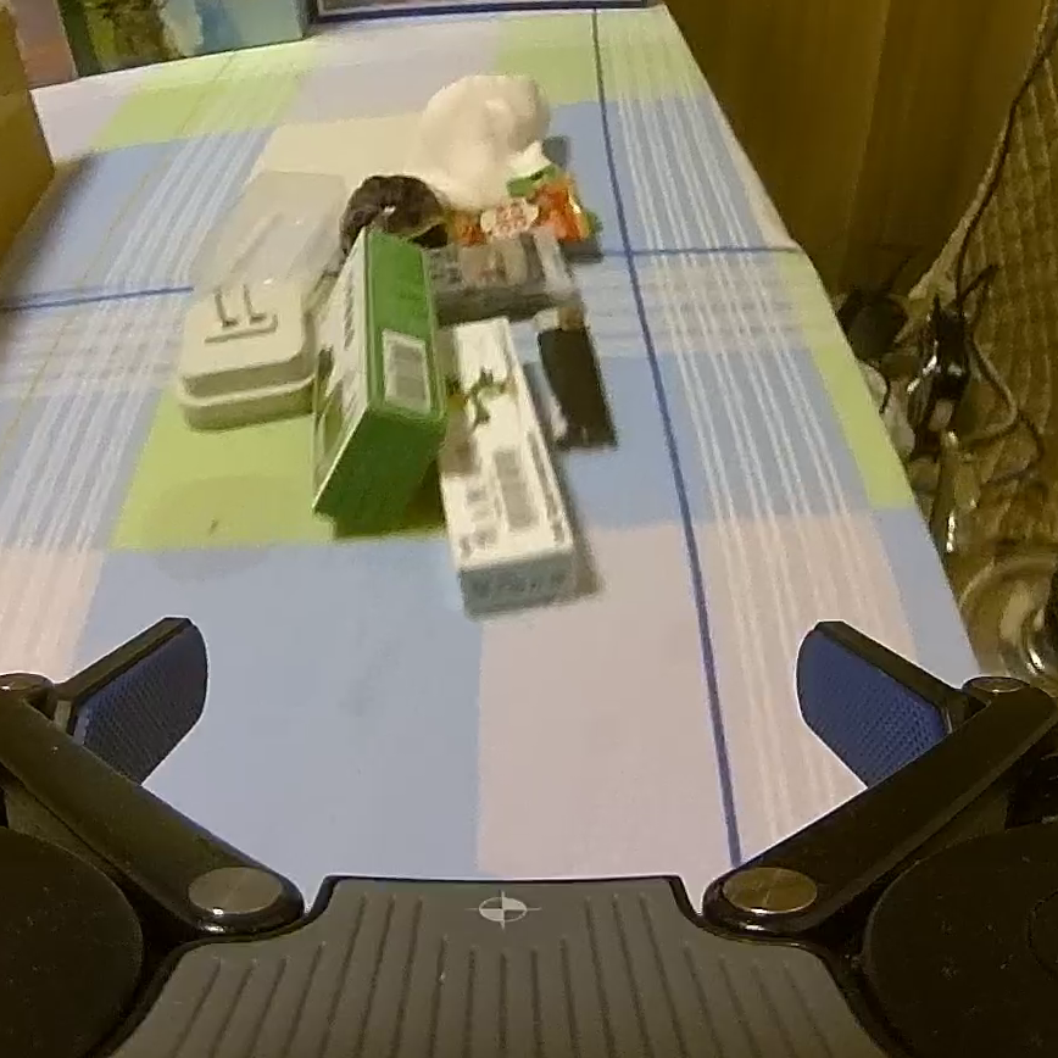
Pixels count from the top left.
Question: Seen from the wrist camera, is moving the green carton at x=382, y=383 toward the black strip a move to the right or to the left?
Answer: right

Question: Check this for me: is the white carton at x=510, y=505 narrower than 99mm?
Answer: Yes.

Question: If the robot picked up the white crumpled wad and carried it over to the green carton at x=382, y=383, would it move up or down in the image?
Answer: down

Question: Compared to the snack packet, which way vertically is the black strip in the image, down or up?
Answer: down

